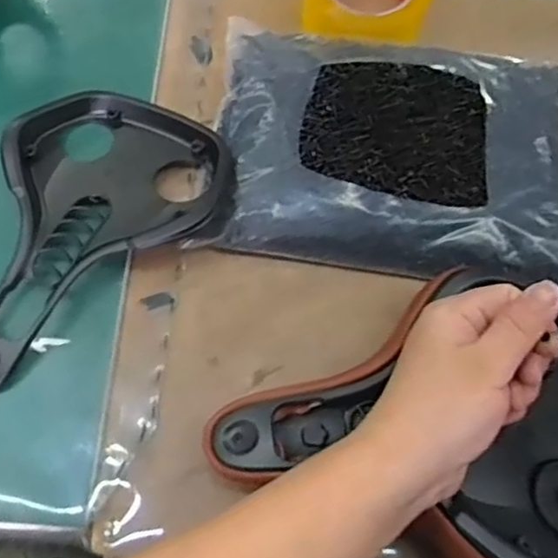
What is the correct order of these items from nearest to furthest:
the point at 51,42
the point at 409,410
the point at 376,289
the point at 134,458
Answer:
the point at 409,410
the point at 134,458
the point at 376,289
the point at 51,42

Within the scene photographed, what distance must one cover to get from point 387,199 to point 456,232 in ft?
0.174

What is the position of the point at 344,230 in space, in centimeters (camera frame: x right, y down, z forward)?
(4.7, -3.5, 48.3)

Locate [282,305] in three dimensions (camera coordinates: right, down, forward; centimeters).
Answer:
(0.2, 1.8, 49.4)

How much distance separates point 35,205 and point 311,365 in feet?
0.757

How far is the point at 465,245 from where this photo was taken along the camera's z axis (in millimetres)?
484

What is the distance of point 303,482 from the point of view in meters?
0.332

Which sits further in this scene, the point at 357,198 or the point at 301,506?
the point at 357,198

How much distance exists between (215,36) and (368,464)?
400mm

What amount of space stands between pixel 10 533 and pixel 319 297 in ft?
0.829

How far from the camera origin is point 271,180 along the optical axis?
48.9 cm

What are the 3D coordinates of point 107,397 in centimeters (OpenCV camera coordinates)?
(-11.6, 7.9, 45.9)

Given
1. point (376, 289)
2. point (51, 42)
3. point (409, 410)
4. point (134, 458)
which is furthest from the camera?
point (51, 42)

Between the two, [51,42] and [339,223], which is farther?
[51,42]

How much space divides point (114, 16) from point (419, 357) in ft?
1.514

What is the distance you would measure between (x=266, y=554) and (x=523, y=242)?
27.8 cm

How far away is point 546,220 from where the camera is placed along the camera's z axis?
480 mm

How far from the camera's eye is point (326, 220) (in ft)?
1.584

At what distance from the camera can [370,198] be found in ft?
1.578

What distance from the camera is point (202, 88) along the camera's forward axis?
1.837 feet

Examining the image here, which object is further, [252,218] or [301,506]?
[252,218]

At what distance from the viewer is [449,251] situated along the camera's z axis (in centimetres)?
48.6

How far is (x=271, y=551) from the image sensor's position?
323 mm
